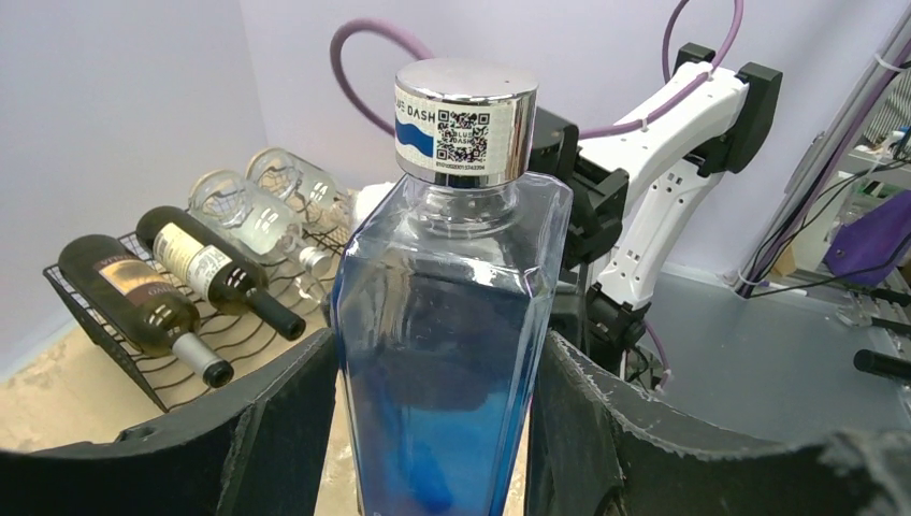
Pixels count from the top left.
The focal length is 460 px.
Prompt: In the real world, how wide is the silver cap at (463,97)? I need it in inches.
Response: approx. 1.1 inches

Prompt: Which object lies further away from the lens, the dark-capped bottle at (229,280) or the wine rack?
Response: the wine rack

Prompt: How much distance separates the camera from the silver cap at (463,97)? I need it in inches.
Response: approx. 3.6 inches

